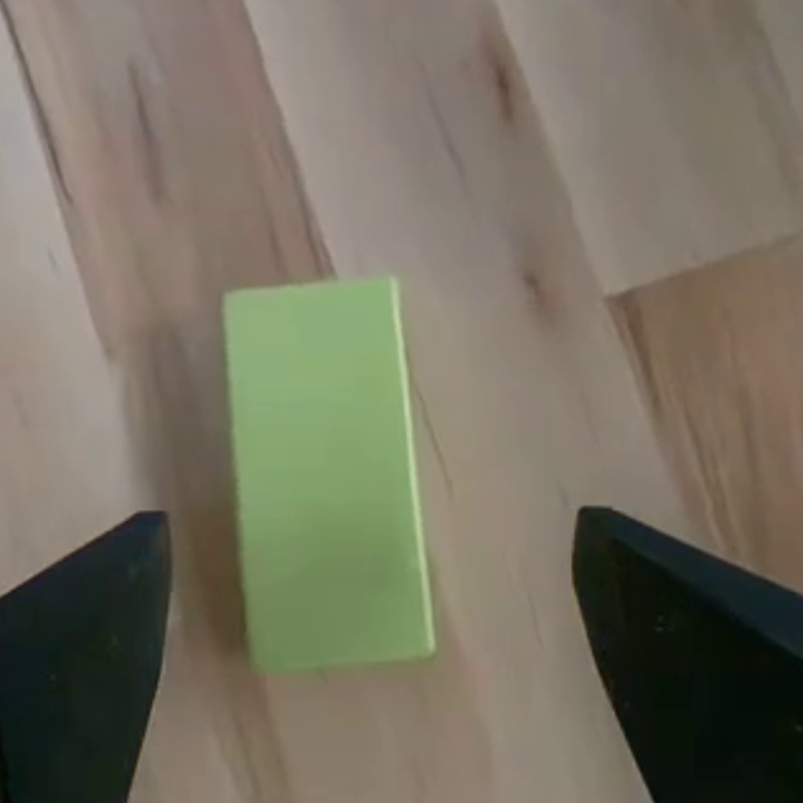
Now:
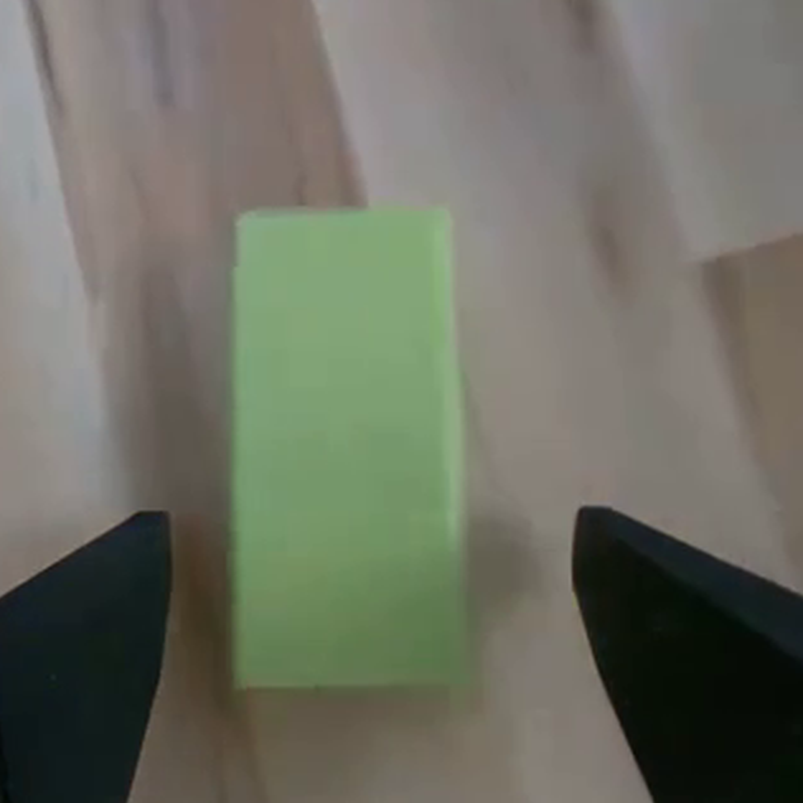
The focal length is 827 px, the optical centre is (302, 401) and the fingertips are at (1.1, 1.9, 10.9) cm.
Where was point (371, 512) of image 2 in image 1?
[350, 520]
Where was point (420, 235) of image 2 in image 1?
[378, 301]
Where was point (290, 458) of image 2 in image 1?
[283, 483]
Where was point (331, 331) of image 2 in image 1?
[309, 384]
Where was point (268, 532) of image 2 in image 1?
[267, 539]
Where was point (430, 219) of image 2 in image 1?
[386, 287]
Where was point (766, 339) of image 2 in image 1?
[667, 354]
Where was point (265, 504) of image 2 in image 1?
[264, 519]
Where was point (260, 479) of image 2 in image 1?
[259, 500]
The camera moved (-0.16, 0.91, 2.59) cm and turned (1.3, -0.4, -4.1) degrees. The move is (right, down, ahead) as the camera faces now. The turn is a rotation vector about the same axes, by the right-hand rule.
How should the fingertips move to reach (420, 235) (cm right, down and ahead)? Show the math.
Match in image 1: (378, 301)
Lens distortion: small
Corrected for the turn = (378, 301) rotated by (-1.3, 0.4, 4.1) degrees = (390, 326)
Shift in y = 326 - 235 = 91 px
Pixels from centre = 326 - 401 = -75 px
Depth = (focal length * move down - pixels from centre * move ahead) / shift = (827 * 0.91 - (-75) * 2.59) / 91 = (752.57 - (-194.25)) / 91 = 946.82 / 91 = 10.4 cm
Right of the camera = (x - centre x) * depth / focal length = (420 - 302) * 10.4 / 827 = 1.5 cm
Down from the camera = (y - centre y) * depth / focal length = (235 - 401) * 10.4 / 827 = -2.1 cm
Offset = (right, down, depth) - fingertips = (1.5, -2.1, 10.4) - (1.1, 1.9, 10.9) = (0.4, -4.0, -0.5) cm
Between the fingers? no
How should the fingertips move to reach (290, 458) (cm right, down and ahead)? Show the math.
Match in image 1: (283, 483)
Lens distortion: small
Corrected for the turn = (283, 483) rotated by (-1.3, 0.4, 4.1) degrees = (282, 501)
Shift in y = 501 - 458 = 43 px
Pixels from centre = 501 - 401 = 100 px
Depth = (focal length * move down - pixels from centre * move ahead) / shift = (827 * 0.91 - 100 * 2.59) / 43 = (752.57 - 259) / 43 = 493.57 / 43 = 11.5 cm
Right of the camera = (x - centre x) * depth / focal length = (290 - 302) * 11.5 / 827 = -0.2 cm
Down from the camera = (y - centre y) * depth / focal length = (458 - 401) * 11.5 / 827 = 0.8 cm
Offset = (right, down, depth) - fingertips = (-0.2, 0.8, 11.5) - (1.1, 1.9, 10.9) = (-1.3, -1.1, 0.6) cm
Between the fingers? maybe
